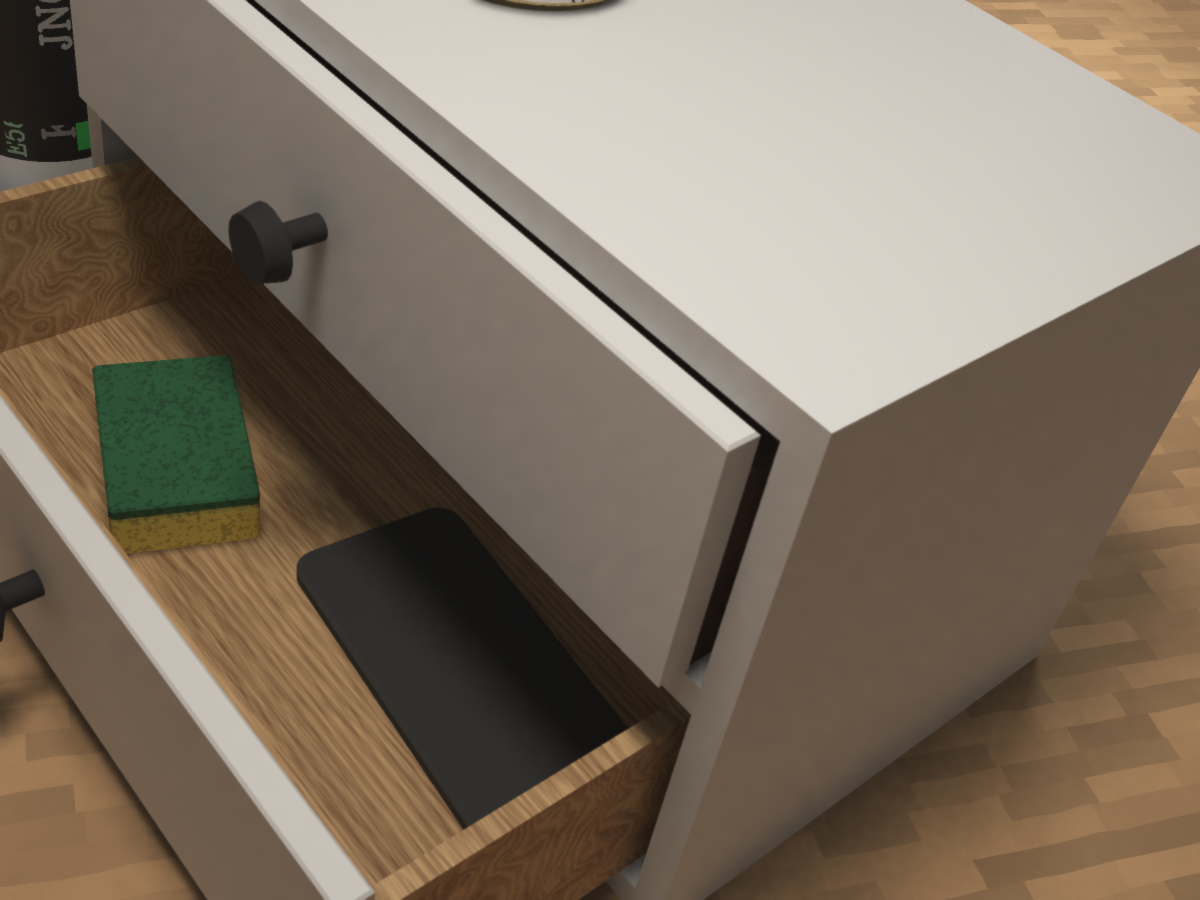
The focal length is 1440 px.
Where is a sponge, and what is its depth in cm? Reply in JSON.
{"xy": [175, 454], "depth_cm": 58.8}
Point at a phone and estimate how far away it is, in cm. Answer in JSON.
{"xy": [456, 659], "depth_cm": 55.7}
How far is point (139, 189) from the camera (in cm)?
65.2
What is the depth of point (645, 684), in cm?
57.3
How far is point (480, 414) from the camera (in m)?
0.451
